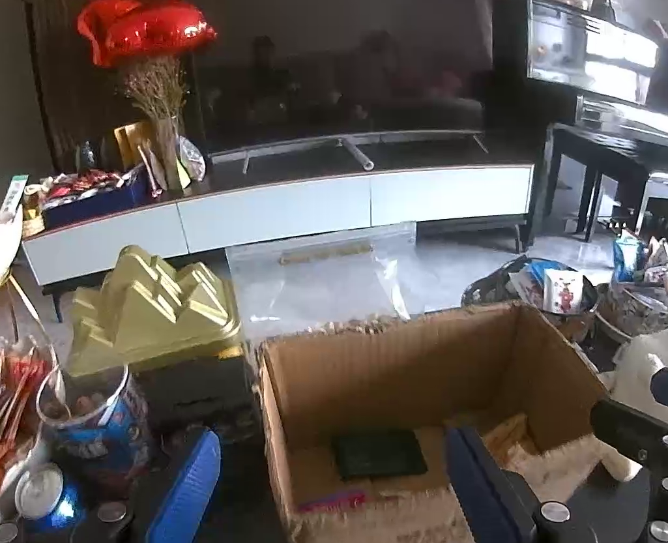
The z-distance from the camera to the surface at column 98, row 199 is 1.17 m.
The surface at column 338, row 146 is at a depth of 1.57 m.
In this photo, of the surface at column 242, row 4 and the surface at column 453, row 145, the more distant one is the surface at column 453, row 145.
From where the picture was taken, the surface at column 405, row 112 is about 1.52 m away.
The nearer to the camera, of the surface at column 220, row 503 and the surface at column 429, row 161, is the surface at column 220, row 503.
